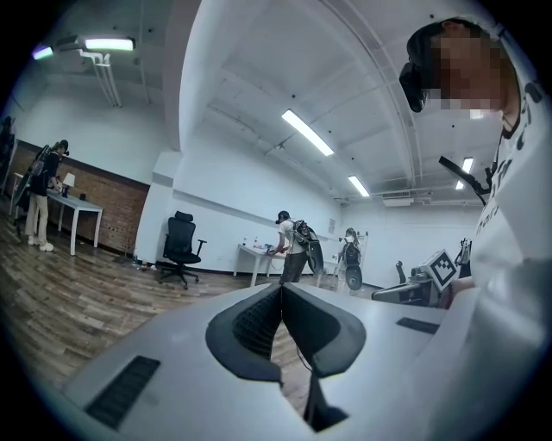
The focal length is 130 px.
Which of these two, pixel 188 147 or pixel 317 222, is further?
pixel 317 222

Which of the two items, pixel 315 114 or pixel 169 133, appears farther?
pixel 315 114

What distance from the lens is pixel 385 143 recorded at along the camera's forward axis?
2.211 meters

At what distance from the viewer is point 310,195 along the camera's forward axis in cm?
416.1

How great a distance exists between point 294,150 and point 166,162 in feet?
9.347

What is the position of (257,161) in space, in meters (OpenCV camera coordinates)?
(-0.542, -1.438, 3.010)

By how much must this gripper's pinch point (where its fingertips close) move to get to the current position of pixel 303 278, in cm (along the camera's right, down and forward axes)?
(68.9, 168.9, 354.9)

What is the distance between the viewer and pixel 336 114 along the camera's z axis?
195.8 cm

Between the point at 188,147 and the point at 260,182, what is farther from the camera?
the point at 260,182

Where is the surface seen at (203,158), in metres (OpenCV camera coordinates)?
(-1.541, -1.255, 2.268)

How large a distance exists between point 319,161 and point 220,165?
2.550 metres

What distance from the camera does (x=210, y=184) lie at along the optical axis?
2388 mm

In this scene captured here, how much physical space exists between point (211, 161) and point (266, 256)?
218.2cm

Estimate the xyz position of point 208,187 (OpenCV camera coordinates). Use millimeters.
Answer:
(-1420, -656, 2374)

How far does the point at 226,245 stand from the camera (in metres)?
2.728

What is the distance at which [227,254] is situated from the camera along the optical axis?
2737 millimetres

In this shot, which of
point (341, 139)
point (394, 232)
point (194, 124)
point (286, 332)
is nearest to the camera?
point (286, 332)

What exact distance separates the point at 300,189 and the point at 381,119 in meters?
2.712

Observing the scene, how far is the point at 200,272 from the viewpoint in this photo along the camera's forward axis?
2.339m

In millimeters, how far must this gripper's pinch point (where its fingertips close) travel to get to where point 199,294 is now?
2119

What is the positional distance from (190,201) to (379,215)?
576.7 centimetres

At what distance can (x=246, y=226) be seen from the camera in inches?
117.75

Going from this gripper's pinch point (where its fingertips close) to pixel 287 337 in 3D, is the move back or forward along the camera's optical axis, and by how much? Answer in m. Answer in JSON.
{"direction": "forward", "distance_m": 1.034}

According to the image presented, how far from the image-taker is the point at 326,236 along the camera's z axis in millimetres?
4708

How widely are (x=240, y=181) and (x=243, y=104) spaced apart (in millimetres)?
1597

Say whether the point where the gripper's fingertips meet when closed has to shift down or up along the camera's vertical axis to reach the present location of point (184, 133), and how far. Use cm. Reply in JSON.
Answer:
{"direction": "up", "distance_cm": 144.6}

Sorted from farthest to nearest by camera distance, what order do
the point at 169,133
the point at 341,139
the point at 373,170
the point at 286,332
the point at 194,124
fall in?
1. the point at 373,170
2. the point at 341,139
3. the point at 194,124
4. the point at 169,133
5. the point at 286,332
